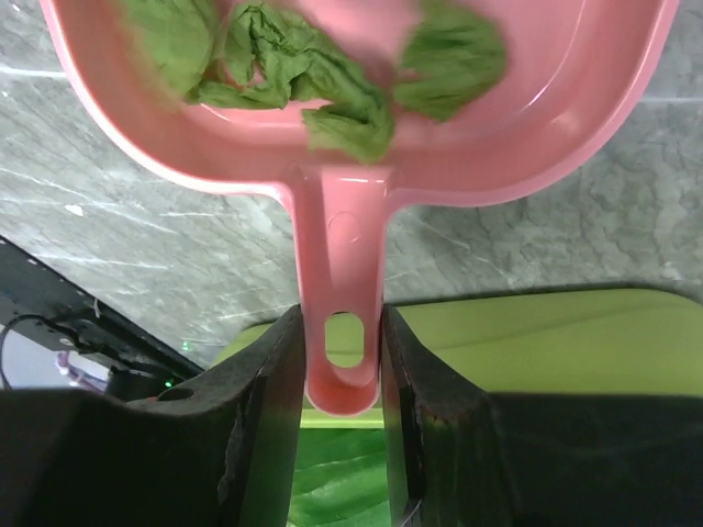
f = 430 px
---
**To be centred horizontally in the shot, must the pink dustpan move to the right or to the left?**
Left

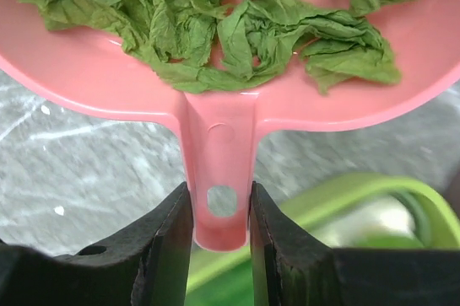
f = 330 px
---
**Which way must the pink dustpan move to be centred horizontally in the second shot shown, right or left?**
Left

